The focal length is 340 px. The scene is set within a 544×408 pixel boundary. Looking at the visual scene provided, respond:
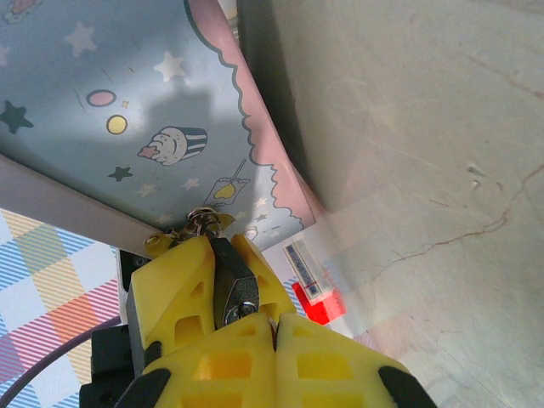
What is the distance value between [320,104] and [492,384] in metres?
0.107

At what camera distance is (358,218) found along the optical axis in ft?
0.484

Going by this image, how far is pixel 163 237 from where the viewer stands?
143 mm

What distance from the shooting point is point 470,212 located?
0.232ft

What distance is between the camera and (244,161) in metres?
0.132

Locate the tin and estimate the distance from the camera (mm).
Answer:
[127, 102], 93 mm

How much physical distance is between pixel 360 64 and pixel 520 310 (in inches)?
2.64

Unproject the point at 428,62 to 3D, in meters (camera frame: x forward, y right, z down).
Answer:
(0.061, 0.030, -0.026)

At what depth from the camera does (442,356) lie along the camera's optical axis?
130 millimetres

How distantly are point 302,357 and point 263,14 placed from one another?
12.7cm

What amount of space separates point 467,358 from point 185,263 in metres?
0.101

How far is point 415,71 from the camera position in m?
0.066

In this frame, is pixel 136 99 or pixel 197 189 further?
pixel 197 189

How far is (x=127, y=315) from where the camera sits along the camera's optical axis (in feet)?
0.453

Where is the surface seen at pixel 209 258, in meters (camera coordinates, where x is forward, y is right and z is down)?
(0.121, -0.021, 0.019)

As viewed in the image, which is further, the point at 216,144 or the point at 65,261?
the point at 65,261

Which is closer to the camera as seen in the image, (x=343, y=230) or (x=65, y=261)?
(x=343, y=230)

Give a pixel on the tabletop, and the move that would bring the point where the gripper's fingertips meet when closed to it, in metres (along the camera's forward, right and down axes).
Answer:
[425, 127], offset (-0.022, 0.032, -0.052)

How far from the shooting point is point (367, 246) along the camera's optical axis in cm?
15.4

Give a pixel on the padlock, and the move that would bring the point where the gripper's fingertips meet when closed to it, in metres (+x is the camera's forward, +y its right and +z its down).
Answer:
[231,285], offset (0.019, -0.014, -0.008)

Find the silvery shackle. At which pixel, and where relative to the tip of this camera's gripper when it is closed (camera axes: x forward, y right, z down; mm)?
(204, 219), offset (53, -29, -29)
